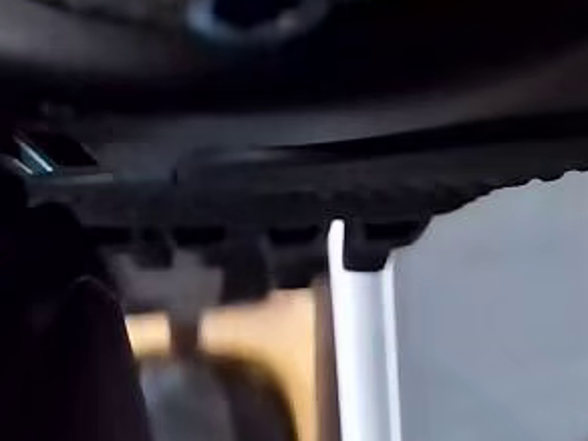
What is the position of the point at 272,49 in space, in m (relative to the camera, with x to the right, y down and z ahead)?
(-0.002, -0.016, 0.060)

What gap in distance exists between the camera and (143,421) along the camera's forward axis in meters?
0.075

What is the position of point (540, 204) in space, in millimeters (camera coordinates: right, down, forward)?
(169, -8, 468)

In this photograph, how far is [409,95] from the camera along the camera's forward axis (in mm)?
67

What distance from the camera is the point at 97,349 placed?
0.068m

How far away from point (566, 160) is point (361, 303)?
250mm

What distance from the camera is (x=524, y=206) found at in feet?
1.488

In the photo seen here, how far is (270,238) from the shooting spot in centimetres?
8.9

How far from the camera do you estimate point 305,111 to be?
0.066 meters

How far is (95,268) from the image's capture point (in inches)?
2.94

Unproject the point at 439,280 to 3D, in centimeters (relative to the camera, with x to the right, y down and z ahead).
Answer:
(8.9, 3.9, 39.5)

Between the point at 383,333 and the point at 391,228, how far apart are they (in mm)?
251

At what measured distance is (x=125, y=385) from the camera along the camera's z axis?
0.073 m

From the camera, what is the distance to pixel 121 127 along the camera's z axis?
64 mm
